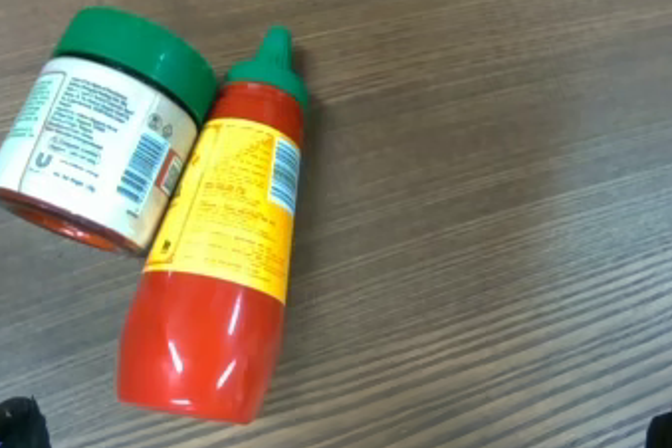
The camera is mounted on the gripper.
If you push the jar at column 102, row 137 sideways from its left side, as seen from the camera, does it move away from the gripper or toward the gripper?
Toward the gripper
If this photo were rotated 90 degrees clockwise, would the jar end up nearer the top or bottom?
Top
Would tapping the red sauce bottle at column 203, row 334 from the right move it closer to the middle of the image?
No
